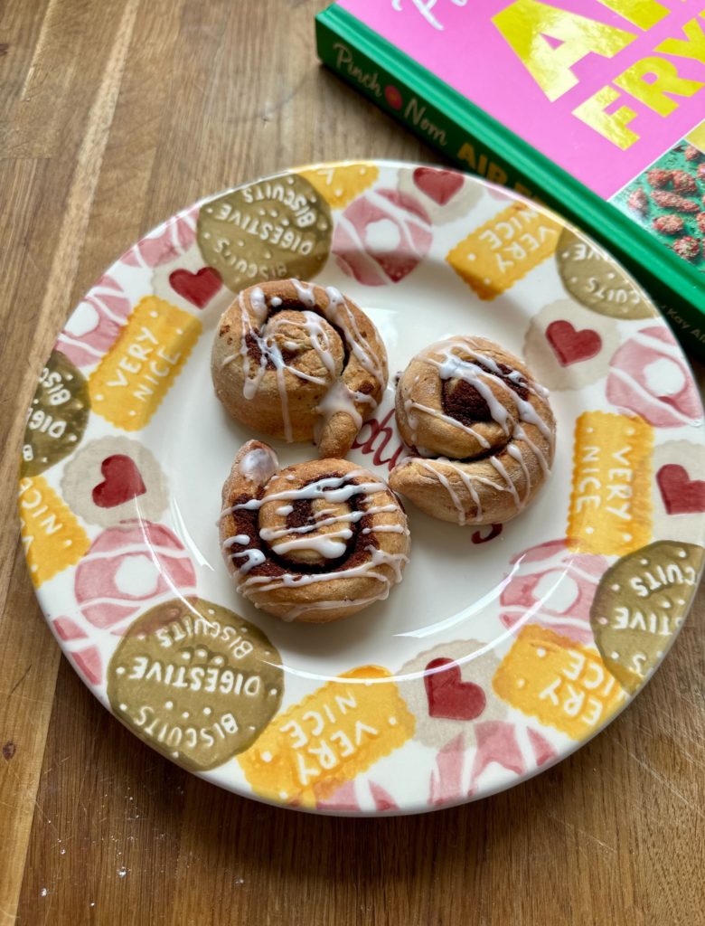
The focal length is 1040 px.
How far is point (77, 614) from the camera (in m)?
0.32
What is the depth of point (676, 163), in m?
0.38
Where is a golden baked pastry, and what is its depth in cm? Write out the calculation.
Location: (311, 535)
Endpoints: (222, 498), (399, 574)
Size in the image = sqrt((399 - 222)^2 + (574 - 498)^2) = 193 px
Physical size ≈ 6.0 cm
Depth = focal length * physical size / size in the image = 1040 * 6.0 / 193 = 32.3 cm
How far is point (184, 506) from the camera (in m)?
0.35
